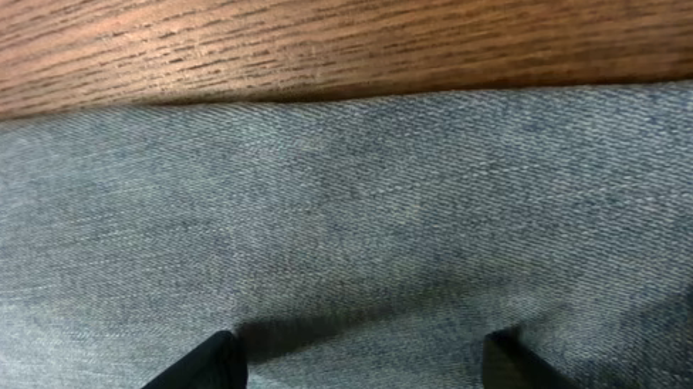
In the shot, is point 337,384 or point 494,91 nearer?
point 494,91

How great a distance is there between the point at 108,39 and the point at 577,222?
108mm

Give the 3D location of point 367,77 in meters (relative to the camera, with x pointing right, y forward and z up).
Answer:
(0.004, 0.089, 0.023)

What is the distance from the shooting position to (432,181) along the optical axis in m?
0.086

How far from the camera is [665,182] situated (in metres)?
0.072

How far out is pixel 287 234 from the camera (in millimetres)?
100

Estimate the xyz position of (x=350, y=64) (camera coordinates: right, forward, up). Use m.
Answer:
(0.001, 0.090, 0.025)

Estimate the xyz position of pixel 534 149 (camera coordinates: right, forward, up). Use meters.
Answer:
(0.032, 0.078, 0.008)

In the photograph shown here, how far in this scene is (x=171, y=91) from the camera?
0.106 metres

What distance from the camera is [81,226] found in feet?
0.398

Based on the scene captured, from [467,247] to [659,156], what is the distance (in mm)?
35

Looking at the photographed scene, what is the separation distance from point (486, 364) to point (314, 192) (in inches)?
1.92

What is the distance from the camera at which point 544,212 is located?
8.0 centimetres

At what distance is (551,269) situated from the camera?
0.269 ft

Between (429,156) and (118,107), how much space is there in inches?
2.98

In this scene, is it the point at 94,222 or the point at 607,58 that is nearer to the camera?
the point at 607,58

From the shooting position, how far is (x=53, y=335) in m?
0.135

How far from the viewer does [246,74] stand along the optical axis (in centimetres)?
9.8

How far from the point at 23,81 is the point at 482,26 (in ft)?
0.378

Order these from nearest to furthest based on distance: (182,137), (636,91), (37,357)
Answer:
(636,91), (182,137), (37,357)

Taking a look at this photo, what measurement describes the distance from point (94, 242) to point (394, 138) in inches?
3.33

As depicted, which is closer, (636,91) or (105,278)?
(636,91)

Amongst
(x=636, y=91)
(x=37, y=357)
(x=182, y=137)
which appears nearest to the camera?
(x=636, y=91)
